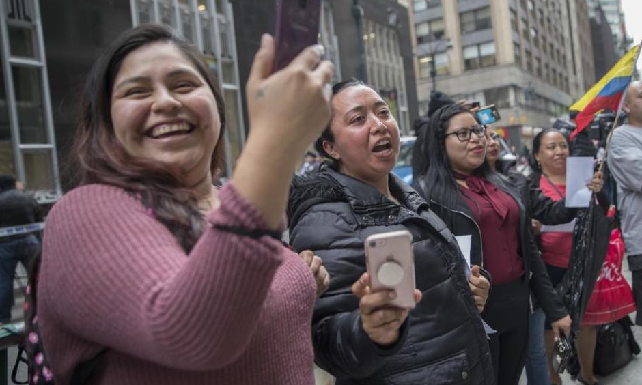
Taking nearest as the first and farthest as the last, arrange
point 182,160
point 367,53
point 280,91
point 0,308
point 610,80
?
1. point 280,91
2. point 182,160
3. point 610,80
4. point 0,308
5. point 367,53

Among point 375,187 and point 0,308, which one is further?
point 0,308

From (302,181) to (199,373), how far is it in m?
1.35

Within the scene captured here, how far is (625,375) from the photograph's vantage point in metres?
4.52

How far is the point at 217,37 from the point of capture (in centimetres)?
1839

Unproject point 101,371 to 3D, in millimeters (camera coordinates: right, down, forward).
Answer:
(-458, 374, 1087)

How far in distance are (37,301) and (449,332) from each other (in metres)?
1.50

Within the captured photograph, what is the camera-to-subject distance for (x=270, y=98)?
2.89 feet

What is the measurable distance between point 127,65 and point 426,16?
50.3 meters

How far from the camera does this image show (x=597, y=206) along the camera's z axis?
3.93m

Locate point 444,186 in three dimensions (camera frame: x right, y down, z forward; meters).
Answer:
(0.80, -0.04, 3.39)

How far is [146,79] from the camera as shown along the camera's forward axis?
4.04 ft

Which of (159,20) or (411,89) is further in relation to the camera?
(411,89)

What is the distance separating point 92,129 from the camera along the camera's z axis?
1.29 meters

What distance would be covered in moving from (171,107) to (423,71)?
51.2 metres

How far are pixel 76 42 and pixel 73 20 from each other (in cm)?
57

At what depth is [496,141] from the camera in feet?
17.5

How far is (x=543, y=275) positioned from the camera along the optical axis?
3.47 metres

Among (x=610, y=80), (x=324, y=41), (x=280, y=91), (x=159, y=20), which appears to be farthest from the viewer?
(x=324, y=41)

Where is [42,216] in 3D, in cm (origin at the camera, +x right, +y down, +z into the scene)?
(-461, 39, 862)

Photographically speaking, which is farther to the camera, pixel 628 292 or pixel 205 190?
pixel 628 292

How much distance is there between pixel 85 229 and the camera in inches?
38.0

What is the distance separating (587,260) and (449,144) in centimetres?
137
